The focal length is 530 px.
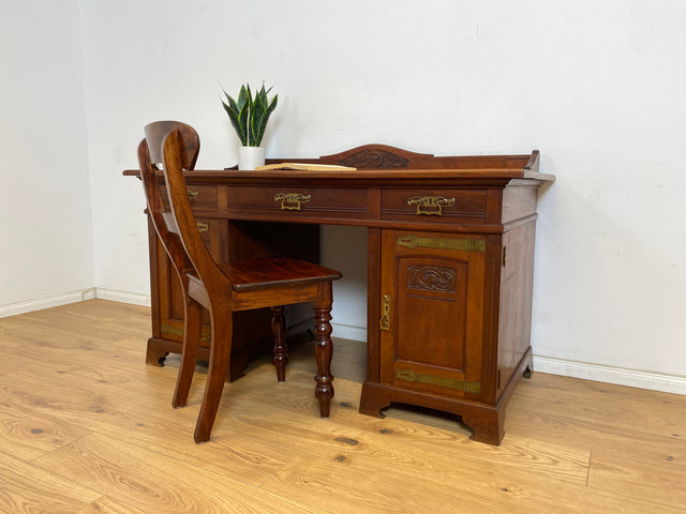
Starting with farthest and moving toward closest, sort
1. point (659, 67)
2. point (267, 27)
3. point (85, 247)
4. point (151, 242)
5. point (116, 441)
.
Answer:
point (85, 247)
point (267, 27)
point (151, 242)
point (659, 67)
point (116, 441)

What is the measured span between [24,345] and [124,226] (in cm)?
98

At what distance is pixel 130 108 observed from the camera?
9.92 feet

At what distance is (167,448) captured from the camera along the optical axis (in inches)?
58.7

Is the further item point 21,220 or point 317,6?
point 21,220

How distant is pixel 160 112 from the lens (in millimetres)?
2914

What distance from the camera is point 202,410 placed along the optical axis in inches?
60.0

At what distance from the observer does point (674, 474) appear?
1.36 metres

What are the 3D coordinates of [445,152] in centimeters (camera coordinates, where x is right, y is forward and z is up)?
(42, 217, 43)

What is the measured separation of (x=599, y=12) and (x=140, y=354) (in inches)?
87.3

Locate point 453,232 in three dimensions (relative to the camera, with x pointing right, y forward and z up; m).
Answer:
(0.32, 1.52, 0.07)

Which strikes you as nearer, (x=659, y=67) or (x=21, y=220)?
(x=659, y=67)

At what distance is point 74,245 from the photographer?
10.5 ft

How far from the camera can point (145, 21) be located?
2900 millimetres

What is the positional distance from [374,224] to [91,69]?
95.0 inches

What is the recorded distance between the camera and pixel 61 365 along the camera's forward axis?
214 centimetres

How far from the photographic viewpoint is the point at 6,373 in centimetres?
205

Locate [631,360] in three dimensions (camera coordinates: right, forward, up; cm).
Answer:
(106, 196, -38)

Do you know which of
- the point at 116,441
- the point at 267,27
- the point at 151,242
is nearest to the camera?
the point at 116,441

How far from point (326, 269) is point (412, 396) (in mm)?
481

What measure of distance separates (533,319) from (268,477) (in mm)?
1258

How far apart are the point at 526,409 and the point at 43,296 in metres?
2.67

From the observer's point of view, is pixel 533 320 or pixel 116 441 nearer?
pixel 116 441
